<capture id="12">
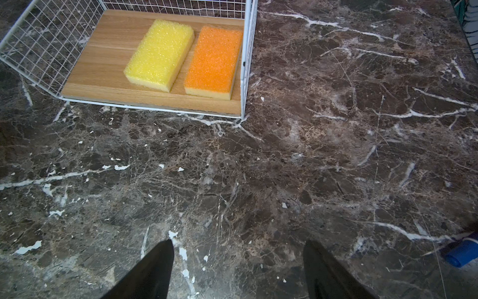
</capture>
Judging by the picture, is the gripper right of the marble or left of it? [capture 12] Left
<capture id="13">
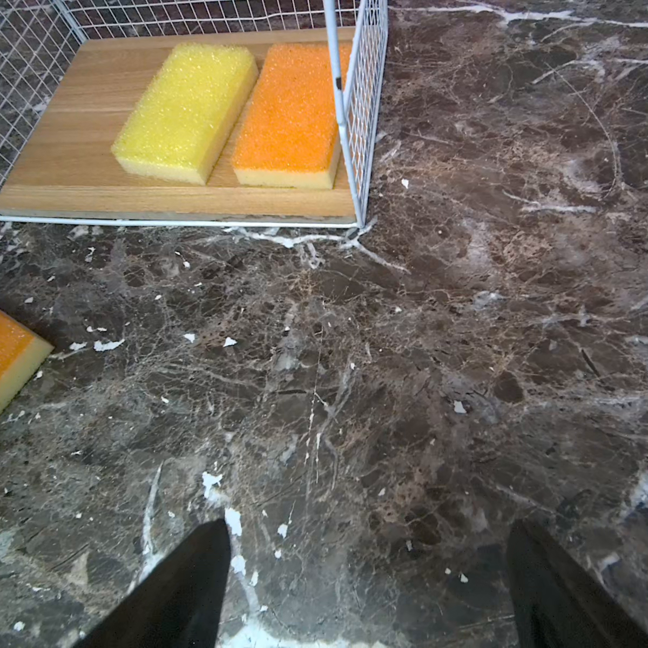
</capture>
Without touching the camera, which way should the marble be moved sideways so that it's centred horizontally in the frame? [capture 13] Left
